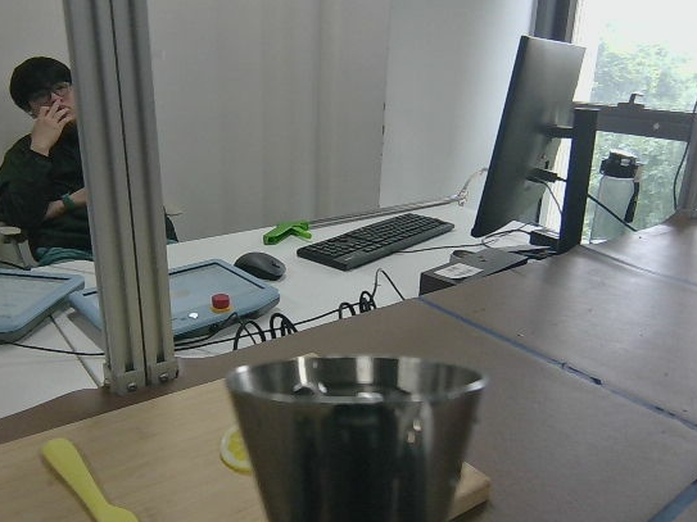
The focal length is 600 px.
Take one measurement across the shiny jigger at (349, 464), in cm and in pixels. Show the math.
Actual size ≈ 3.5 cm
Edges: (253, 464), (461, 464)
Size in the image = 461 - 253 = 208 px
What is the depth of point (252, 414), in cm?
10.0
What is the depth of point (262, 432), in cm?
9.8
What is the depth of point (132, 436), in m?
0.488
